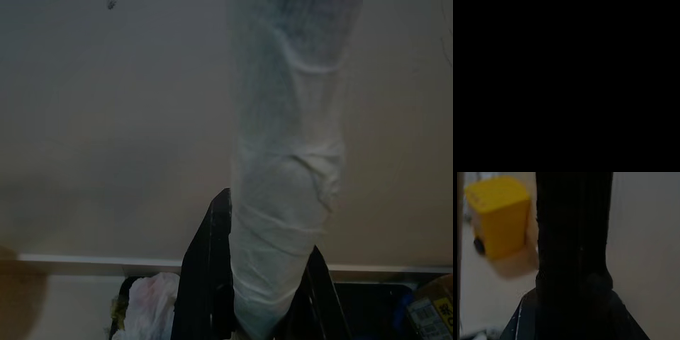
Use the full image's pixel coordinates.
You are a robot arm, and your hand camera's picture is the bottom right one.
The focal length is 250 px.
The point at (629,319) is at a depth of 3 in.
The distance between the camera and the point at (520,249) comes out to 41 in.
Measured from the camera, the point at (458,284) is 15 in away.
